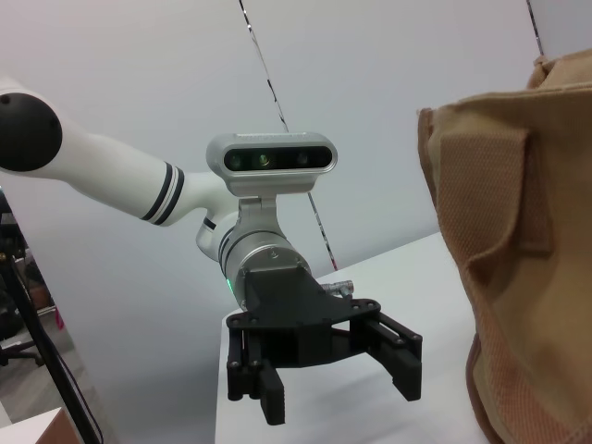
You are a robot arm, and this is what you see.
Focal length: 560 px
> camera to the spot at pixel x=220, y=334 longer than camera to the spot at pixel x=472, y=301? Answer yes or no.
yes
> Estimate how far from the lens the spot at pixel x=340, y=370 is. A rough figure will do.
about 545 mm
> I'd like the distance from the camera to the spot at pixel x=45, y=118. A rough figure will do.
about 447 mm
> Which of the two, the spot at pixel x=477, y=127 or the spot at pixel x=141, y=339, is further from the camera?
the spot at pixel x=141, y=339
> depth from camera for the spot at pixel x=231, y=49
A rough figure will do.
about 811 mm
